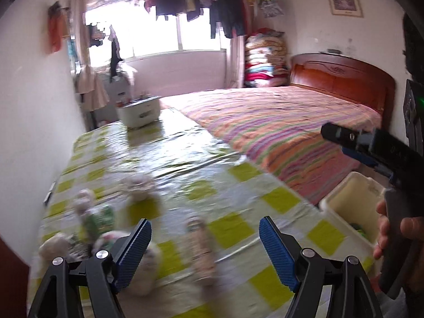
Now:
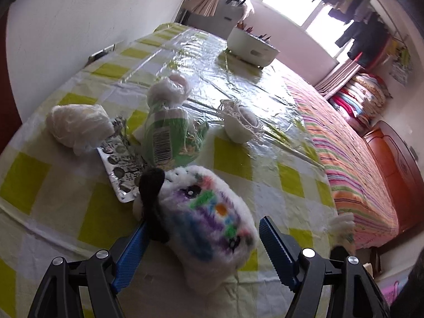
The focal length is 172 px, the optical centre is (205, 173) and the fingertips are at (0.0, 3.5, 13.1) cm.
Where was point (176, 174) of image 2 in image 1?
[96, 243]
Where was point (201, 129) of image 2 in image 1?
[106, 212]
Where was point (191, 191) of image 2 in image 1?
[102, 245]
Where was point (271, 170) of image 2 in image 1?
[176, 197]
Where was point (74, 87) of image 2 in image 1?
[44, 231]
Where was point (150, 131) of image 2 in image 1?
[86, 230]
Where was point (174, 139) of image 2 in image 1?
[93, 227]
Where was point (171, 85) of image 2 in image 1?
[77, 202]
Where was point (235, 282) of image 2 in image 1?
[169, 283]
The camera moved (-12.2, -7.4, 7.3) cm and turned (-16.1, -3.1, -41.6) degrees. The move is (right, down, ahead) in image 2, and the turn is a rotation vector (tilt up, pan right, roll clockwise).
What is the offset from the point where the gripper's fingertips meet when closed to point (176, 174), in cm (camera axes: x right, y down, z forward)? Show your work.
In image 1: (96, 243)
Lens distortion: too large to triangulate
Depth ≈ 11.9 cm
Right of the camera = (x − centre x) × depth ÷ focal length = (176 − 205) × 11.9 ÷ 172 = -2.0 cm
Down from the camera = (y − centre y) × depth ÷ focal length = (174 − 173) × 11.9 ÷ 172 = 0.1 cm
From the fingertips = (right, down, depth) − fingertips = (-2.0, 0.1, 11.9) − (0.0, 3.5, 13.1) = (-2.0, -3.4, -1.2) cm
Would the fingertips close on that exact spot? no
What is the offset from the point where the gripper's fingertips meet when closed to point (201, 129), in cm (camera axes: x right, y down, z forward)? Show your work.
In image 1: (106, 212)
Lens distortion: too large to triangulate
Depth ≈ 16.4 cm
Right of the camera = (x − centre x) × depth ÷ focal length = (201 − 205) × 16.4 ÷ 172 = -0.4 cm
Down from the camera = (y − centre y) × depth ÷ focal length = (129 − 173) × 16.4 ÷ 172 = -4.2 cm
From the fingertips = (right, down, depth) − fingertips = (-0.4, -4.2, 16.4) − (0.0, 3.5, 13.1) = (-0.4, -7.7, 3.3) cm
Would the fingertips close on that exact spot? no
